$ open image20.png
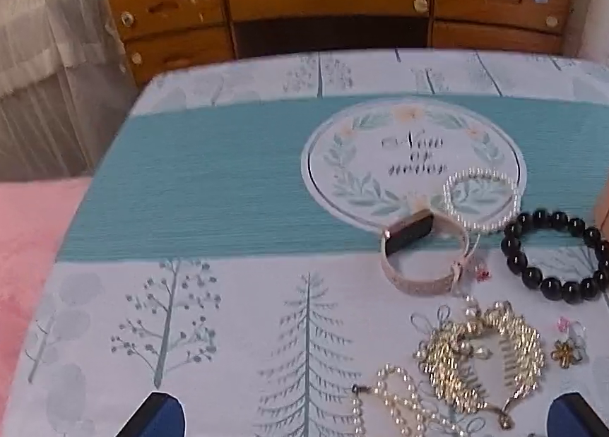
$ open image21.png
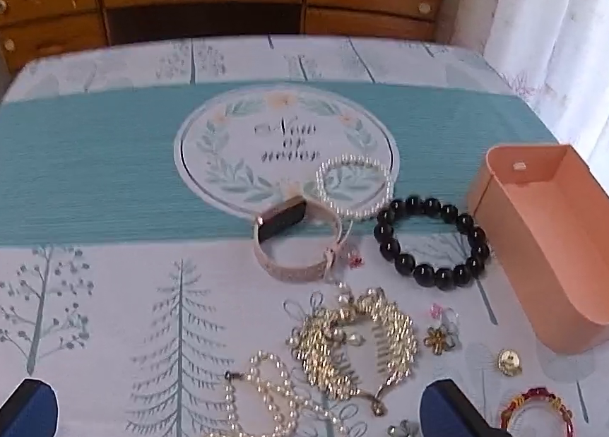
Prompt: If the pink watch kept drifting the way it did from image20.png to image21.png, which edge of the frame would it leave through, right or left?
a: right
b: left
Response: b

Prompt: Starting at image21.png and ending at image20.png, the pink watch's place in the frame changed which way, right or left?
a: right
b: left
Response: a

